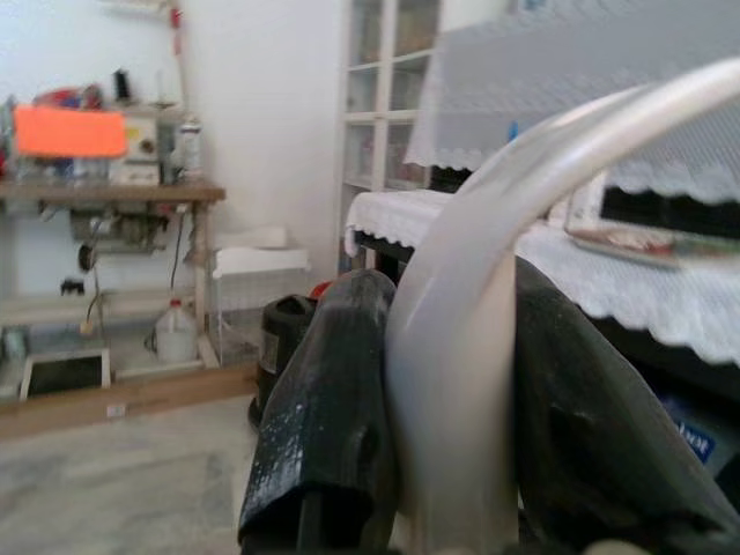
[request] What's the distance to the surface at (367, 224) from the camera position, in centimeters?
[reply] 131.0 cm
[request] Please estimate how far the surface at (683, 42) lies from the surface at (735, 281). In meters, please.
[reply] 0.538 m
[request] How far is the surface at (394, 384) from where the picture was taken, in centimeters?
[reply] 6.8 cm
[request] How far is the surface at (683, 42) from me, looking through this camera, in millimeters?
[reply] 900 mm
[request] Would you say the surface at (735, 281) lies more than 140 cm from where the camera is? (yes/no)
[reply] No
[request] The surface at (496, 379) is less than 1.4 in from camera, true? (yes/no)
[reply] No
